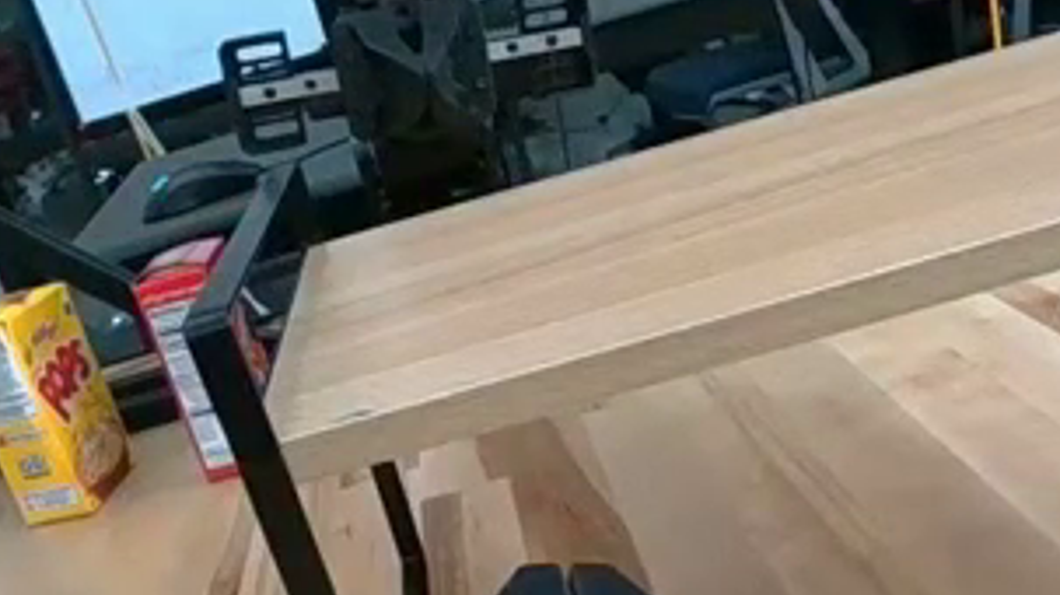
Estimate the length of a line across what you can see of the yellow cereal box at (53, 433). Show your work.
True size ≈ 12.9 cm
Endpoints: (0, 302), (86, 513)
Apparent size = √((86 − 0)² + (513 − 302)²) = 228 px
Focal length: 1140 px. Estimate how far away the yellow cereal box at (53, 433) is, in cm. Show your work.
Depth = focal length × true size / apparent size = 1140 × 12.9 / 228 = 64.5 cm
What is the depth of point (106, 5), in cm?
339.0
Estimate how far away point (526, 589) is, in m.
0.097
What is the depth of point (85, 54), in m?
3.449
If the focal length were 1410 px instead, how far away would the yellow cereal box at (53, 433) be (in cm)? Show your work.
Depth = focal length × true size / apparent size = 1410 × 12.9 / 228 = 79.8 cm
